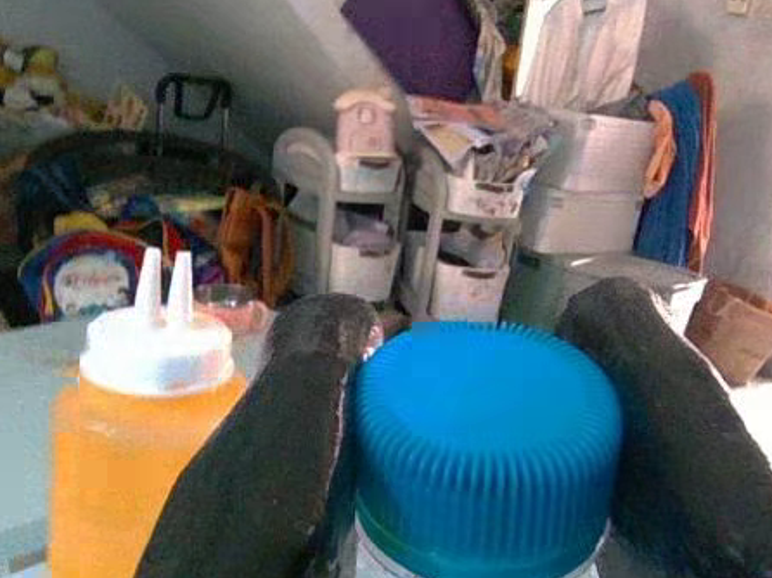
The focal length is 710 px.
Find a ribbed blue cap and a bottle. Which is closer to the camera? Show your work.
Ribbed blue cap: at (487, 424), depth ≈ 6.9 cm
Bottle: at (160, 385), depth ≈ 18.4 cm
Depths: 6.9 < 18.4
Closer: ribbed blue cap
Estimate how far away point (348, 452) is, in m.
0.069
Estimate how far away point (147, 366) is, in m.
0.183
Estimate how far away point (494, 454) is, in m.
0.066
